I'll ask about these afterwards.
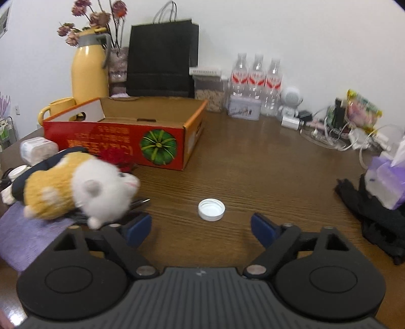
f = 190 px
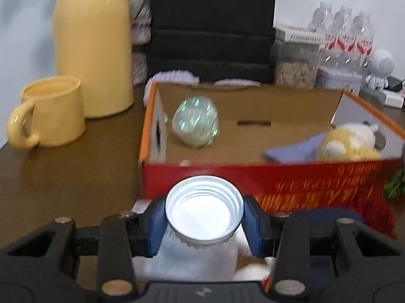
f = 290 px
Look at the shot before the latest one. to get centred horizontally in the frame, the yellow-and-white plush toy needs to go right.
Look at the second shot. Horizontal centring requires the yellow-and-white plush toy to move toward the left.
